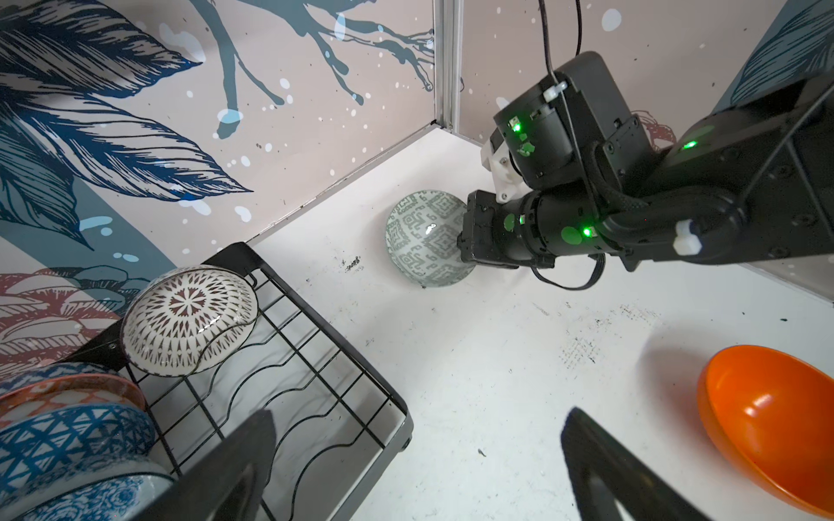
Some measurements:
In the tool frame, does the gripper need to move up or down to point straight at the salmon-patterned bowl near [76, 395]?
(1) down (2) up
1
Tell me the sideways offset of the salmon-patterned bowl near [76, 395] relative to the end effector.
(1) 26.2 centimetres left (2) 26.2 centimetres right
1
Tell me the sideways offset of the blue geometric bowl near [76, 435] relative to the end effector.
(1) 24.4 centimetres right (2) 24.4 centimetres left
2
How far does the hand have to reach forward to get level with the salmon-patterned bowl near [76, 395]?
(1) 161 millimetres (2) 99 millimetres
2
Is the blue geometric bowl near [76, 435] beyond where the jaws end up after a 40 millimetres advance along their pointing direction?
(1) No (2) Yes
2
